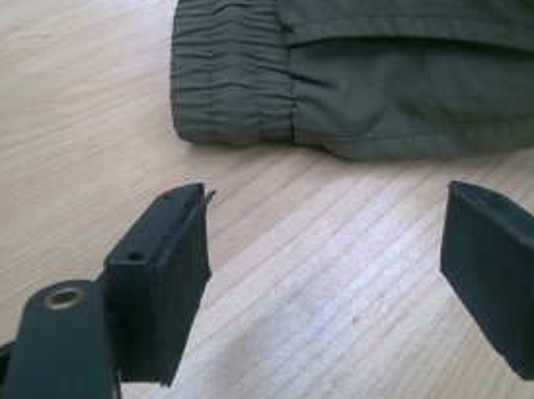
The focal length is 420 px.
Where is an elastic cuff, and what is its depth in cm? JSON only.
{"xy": [232, 102], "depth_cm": 16.4}
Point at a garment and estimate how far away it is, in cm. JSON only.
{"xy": [398, 57], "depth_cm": 16.3}
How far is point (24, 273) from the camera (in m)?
0.149
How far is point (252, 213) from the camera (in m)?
0.162
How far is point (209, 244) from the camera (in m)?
0.154
